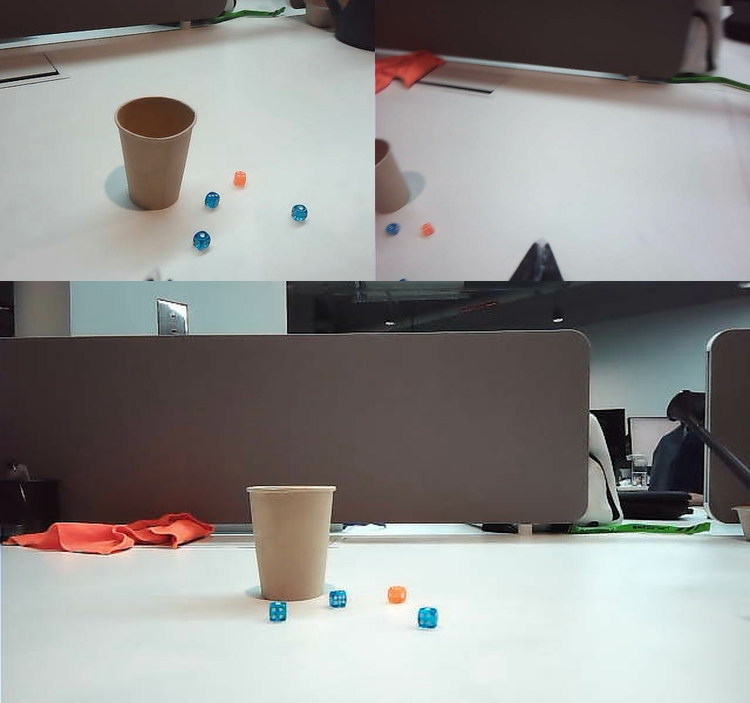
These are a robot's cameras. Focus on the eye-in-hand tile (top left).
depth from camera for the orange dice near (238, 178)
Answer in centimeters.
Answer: about 40.9 cm
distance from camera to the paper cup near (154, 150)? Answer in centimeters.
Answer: about 31.6 cm
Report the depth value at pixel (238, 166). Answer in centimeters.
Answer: about 44.1 cm
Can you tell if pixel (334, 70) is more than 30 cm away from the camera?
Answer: yes
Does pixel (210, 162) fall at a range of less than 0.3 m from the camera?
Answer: no
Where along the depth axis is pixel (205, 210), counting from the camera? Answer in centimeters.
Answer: about 37.5 cm
